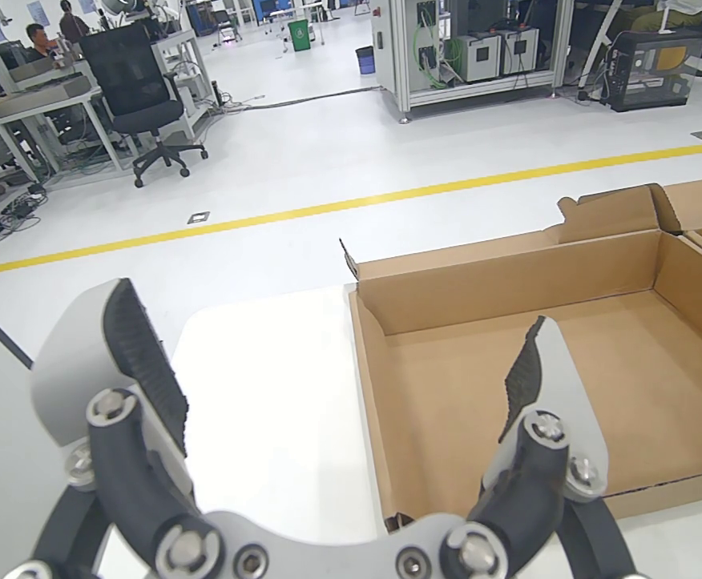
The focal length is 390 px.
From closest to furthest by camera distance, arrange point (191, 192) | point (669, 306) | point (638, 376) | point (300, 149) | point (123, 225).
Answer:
1. point (638, 376)
2. point (669, 306)
3. point (123, 225)
4. point (191, 192)
5. point (300, 149)

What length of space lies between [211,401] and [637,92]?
3.448 metres

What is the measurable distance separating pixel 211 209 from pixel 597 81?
3.008 meters

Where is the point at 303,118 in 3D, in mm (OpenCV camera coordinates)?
(-444, -1592, 3571)

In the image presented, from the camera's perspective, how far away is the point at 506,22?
123.72 inches

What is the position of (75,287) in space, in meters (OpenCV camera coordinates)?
(-1.484, -0.015, 1.960)

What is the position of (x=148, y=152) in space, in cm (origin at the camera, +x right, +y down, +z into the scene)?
(-182.8, -124.2, 336.1)

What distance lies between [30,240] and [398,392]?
10.386ft

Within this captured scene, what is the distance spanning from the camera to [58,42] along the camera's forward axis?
3515 mm

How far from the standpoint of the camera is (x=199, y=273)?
188.8 centimetres

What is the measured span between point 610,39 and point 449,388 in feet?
12.091

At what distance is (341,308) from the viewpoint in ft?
1.540

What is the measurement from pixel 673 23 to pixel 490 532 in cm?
399.5

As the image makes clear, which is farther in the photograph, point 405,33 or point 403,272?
point 405,33

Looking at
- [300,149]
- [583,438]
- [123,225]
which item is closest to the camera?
[583,438]

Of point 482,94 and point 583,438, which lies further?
point 482,94

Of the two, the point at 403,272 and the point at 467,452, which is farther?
the point at 403,272

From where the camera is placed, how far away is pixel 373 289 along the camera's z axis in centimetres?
39.6

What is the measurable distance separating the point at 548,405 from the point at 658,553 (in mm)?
251

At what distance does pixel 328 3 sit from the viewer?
5935 mm

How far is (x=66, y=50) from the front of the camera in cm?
333.4

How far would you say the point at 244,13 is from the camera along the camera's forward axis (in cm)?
604.4

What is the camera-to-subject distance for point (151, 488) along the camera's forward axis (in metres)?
0.070
